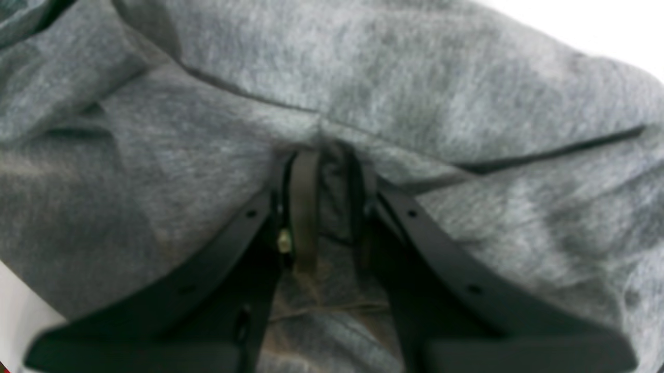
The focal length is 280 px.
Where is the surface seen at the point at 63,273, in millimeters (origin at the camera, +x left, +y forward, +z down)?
(127, 132, 41)

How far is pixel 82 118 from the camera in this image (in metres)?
0.123

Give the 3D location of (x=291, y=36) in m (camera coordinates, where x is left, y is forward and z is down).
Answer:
(0.015, 0.108, -0.057)

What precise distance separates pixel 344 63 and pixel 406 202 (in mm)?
59

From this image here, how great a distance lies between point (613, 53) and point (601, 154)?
5.1 centimetres

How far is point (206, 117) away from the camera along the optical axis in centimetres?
11.5

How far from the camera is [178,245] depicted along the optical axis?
0.118 metres

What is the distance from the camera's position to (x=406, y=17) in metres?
0.105

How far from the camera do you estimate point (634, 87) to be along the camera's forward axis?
9.7cm

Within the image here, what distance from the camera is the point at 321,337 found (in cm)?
11.7

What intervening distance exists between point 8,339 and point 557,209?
1.010 ft

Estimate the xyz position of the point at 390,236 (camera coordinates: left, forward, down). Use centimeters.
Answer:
(-1.7, 8.2, 1.4)

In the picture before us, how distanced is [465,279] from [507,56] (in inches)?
3.35

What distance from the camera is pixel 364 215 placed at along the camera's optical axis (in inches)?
3.58

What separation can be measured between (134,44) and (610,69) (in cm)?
17.8

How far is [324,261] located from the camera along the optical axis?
11.3 cm

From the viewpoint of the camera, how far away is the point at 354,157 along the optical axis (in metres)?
0.106

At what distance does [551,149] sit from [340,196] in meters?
0.080
